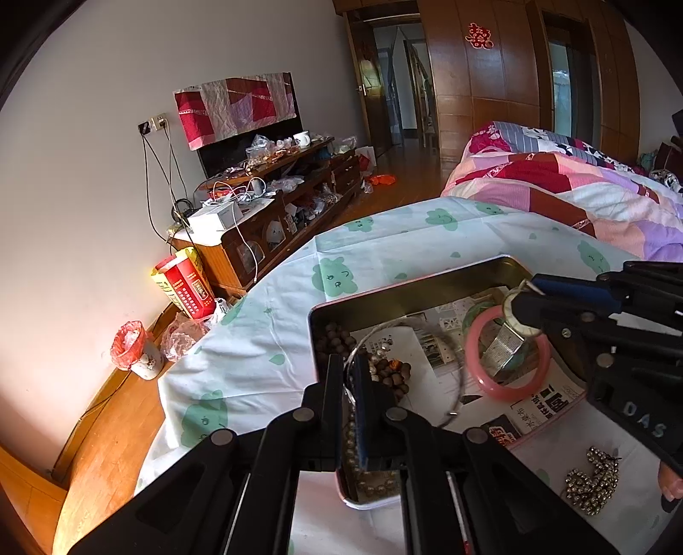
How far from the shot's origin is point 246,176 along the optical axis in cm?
111.1

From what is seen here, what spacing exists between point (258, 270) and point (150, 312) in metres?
0.667

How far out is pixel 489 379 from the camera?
0.528ft

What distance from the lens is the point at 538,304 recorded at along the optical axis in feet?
0.335

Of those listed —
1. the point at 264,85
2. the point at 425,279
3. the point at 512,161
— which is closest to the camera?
the point at 425,279

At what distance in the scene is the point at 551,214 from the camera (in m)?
0.417

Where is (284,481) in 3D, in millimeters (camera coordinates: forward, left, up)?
(51, 15, -46)

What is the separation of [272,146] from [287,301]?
1.319m

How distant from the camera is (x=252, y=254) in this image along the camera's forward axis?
1156 millimetres

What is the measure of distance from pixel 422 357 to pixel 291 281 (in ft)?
0.554

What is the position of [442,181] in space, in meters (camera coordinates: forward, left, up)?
(2.186, -0.916, 1.060)

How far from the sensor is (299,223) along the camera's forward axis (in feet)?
4.961

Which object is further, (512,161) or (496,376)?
(512,161)

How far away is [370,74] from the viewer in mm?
2451

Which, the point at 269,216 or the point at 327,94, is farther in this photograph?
the point at 327,94

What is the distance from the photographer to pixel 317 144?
4.649 ft

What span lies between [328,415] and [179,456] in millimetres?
154

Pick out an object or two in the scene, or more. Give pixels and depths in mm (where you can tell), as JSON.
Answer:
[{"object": "pink bangle", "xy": [505, 391]}, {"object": "small bin", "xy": [132, 349], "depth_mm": 834}, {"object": "thin silver bangle", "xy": [456, 371]}, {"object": "silver wristwatch", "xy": [504, 348], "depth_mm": 155}, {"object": "open pink tin box", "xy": [409, 294], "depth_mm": 221}]
